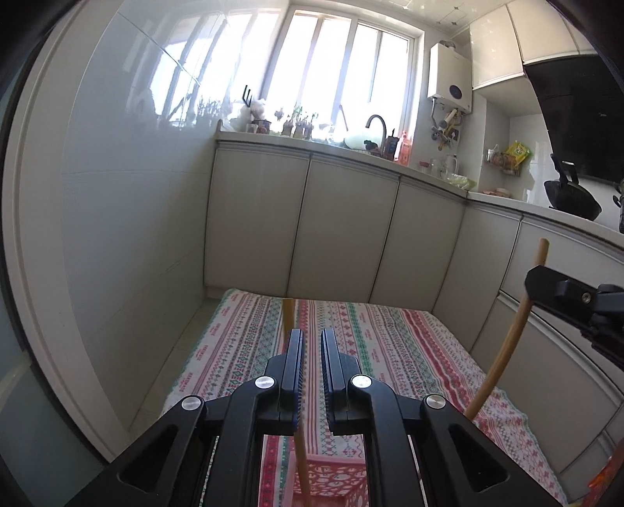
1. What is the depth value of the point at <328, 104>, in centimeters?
About 136.8 centimeters
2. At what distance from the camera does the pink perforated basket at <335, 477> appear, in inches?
About 6.5 inches
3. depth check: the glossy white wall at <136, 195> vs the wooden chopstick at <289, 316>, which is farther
The glossy white wall
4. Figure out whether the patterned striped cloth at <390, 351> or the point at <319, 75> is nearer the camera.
The patterned striped cloth at <390, 351>
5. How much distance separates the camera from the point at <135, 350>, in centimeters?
About 47.8 centimeters
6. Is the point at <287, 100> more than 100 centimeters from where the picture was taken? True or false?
True
